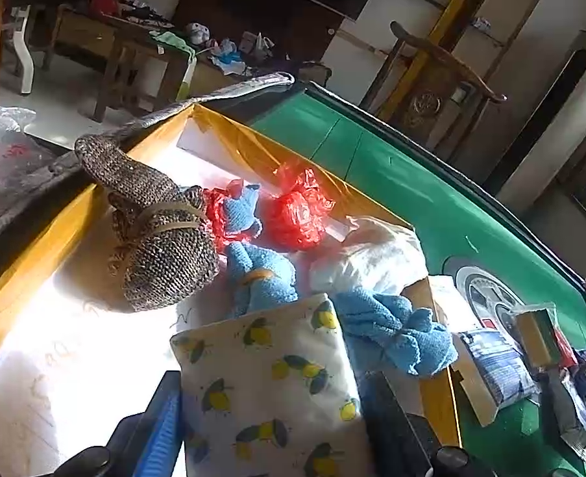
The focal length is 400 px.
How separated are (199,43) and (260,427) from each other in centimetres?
252.2

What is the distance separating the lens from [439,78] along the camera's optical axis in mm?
1176

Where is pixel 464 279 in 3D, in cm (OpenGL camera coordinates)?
(20.1, -4.4, -43.6)

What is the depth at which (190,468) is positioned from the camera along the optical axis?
0.090m

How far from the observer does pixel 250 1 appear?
87.03 inches

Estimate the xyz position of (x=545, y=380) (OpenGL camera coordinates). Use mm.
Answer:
(279, -146, -355)

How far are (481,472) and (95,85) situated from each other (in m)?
2.419

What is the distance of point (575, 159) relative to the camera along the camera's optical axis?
1.896 metres

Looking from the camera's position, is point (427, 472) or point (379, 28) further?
point (379, 28)

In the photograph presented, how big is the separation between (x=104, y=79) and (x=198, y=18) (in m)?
1.018

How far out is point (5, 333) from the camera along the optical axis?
0.127 m

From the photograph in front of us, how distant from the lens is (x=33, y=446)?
0.367ft

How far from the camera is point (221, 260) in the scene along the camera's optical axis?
0.219m

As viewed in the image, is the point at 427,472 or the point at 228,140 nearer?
the point at 427,472

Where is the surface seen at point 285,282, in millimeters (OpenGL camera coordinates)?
(-4, -24, -216)

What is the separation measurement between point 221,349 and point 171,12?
9.370 ft

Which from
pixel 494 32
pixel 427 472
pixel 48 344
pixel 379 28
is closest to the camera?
pixel 427 472

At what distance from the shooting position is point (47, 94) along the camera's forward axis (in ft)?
5.558

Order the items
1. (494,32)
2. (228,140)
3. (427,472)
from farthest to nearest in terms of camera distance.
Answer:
(494,32) > (228,140) > (427,472)

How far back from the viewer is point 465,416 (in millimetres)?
257

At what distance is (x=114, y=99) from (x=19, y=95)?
1.688 ft

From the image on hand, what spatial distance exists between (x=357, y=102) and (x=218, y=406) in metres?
2.536

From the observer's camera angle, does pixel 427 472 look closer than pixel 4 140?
Yes
